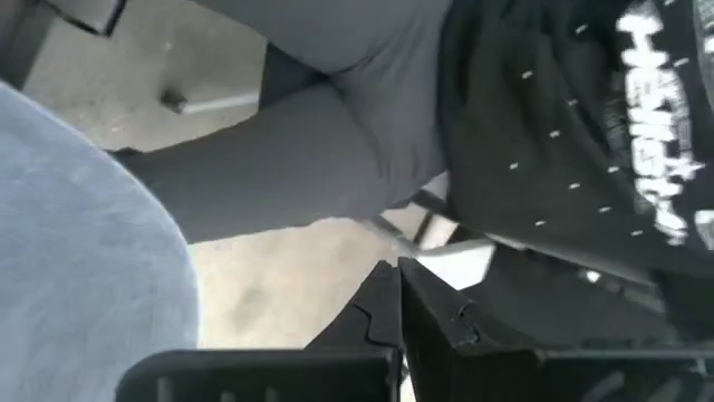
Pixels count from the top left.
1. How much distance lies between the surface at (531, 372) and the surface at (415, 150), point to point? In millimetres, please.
about 404 mm
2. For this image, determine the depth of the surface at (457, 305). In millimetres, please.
about 74 mm
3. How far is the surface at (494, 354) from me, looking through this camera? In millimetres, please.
about 47 mm
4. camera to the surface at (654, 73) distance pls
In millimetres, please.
about 268 mm
